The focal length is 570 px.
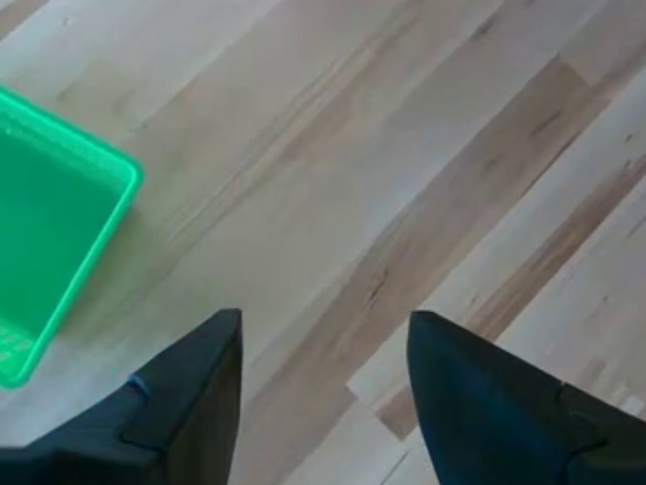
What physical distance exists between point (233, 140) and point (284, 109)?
0.03m

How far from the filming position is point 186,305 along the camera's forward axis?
11.76 inches

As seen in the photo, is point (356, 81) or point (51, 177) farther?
point (356, 81)

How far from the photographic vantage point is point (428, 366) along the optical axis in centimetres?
9.6

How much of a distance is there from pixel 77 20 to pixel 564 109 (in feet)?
0.93

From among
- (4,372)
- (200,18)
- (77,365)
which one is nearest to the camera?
(4,372)

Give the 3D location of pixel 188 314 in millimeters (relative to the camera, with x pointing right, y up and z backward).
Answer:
(-72, -38, -298)

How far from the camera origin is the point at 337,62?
12.79 inches

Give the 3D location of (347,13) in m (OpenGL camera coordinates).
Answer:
(0.014, 0.133, -0.329)

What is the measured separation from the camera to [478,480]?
0.08 m

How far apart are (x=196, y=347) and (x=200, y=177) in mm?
232

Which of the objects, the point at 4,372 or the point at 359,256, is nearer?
the point at 4,372

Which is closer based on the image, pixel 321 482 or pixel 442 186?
pixel 321 482

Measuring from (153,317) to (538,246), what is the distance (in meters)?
0.22

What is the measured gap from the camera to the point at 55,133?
0.26 meters

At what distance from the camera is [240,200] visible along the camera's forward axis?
12.15 inches

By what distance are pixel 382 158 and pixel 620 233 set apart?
14.7cm

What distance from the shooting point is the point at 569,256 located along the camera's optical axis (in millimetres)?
334

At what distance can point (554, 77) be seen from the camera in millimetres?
345

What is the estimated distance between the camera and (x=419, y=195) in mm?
324

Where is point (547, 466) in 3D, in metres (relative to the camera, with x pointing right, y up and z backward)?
(0.025, -0.025, -0.064)

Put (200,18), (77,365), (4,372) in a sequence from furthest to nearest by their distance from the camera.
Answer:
(200,18) > (77,365) > (4,372)

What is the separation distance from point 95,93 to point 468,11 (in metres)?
0.22
